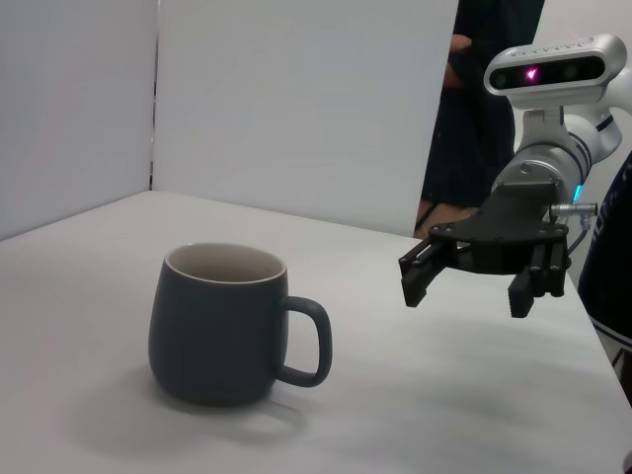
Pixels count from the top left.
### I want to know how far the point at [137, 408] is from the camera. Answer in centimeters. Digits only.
38.1

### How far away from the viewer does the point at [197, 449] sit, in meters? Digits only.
0.351

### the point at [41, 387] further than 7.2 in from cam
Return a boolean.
True

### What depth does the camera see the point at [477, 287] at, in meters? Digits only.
0.668

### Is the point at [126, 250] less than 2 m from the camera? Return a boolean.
True

